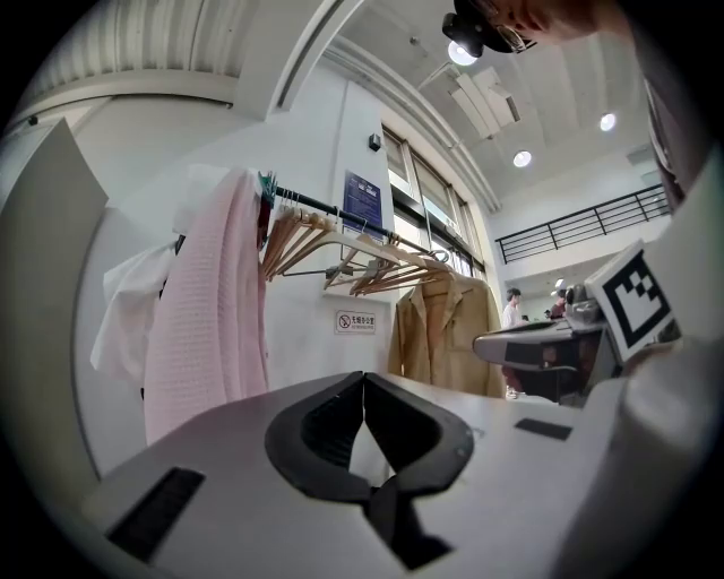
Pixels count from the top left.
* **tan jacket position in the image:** column 447, row 335
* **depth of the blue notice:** 105cm
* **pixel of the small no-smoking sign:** column 356, row 323
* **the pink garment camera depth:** 11cm
